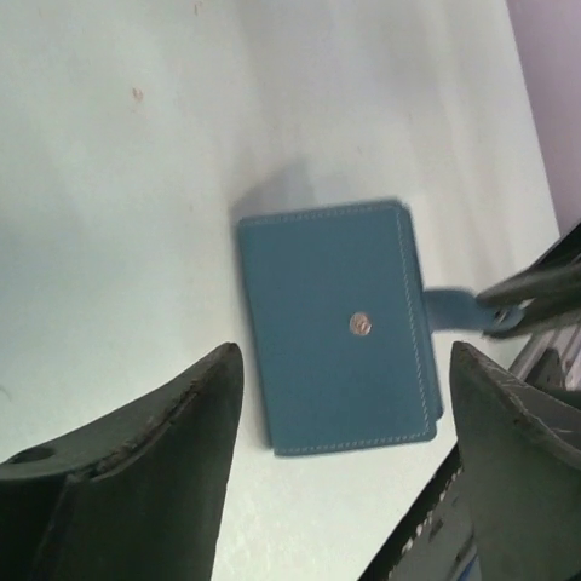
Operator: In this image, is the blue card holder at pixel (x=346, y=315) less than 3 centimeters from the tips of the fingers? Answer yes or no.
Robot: No
